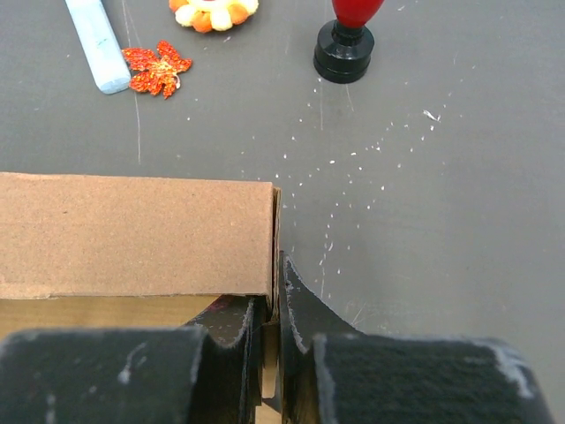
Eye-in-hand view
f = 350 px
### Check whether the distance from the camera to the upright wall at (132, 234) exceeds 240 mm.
nope

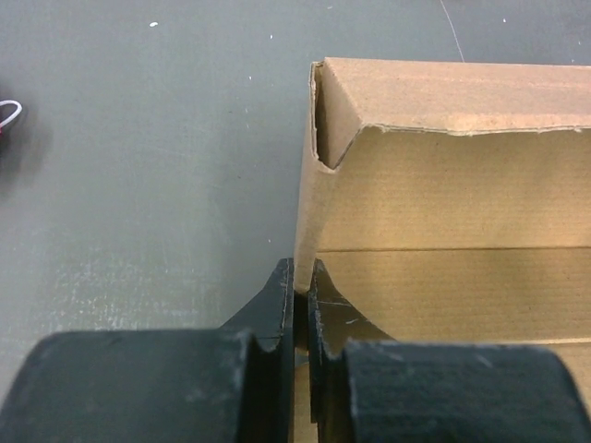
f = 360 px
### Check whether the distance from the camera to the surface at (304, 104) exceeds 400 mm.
nope

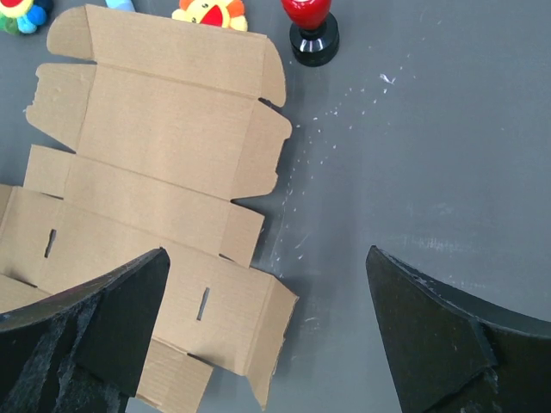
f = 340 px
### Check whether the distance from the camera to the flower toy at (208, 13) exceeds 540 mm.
nope

